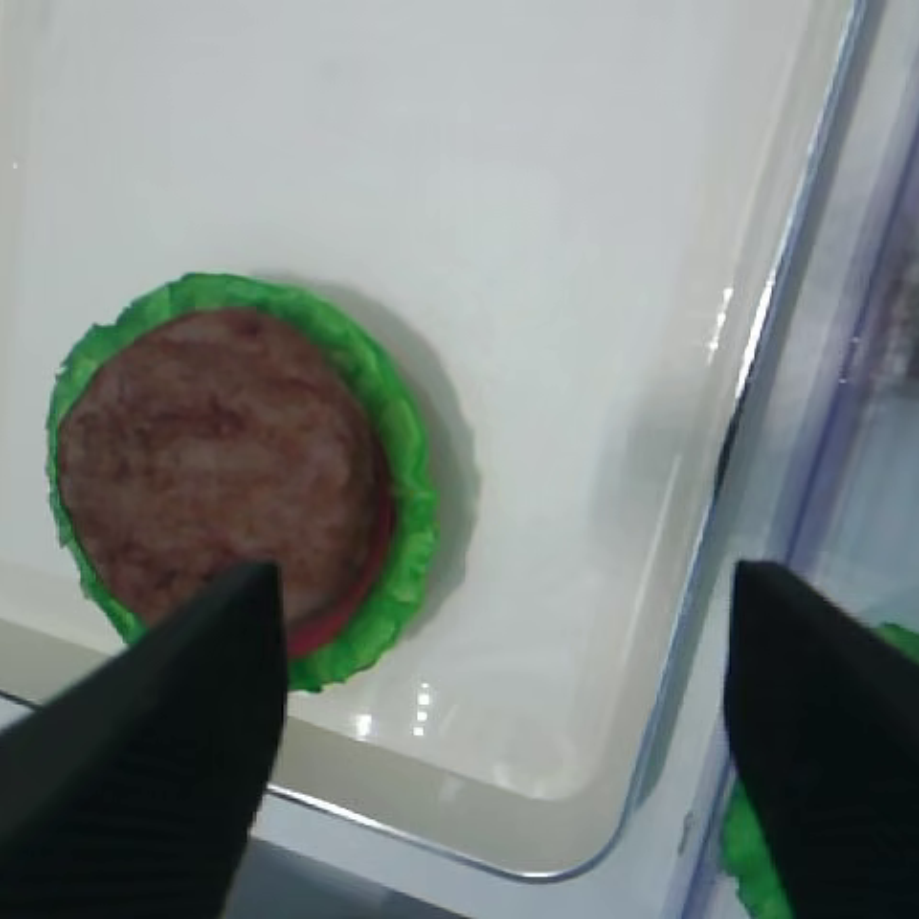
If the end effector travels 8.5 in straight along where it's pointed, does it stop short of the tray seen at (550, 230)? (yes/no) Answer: No
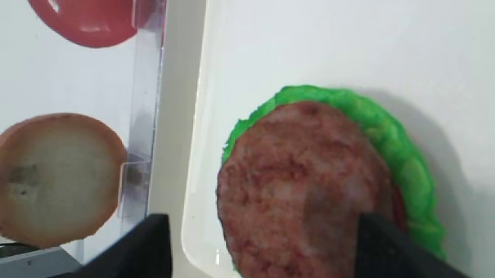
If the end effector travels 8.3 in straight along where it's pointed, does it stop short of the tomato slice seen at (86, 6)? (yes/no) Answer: No
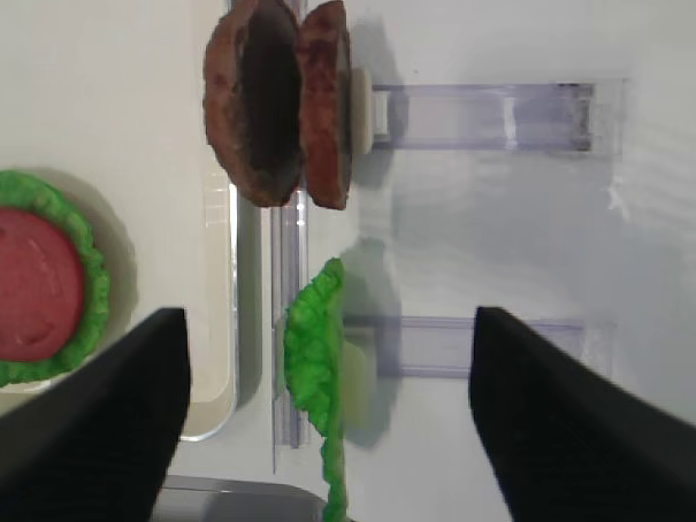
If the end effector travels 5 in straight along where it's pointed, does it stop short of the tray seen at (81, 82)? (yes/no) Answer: Yes
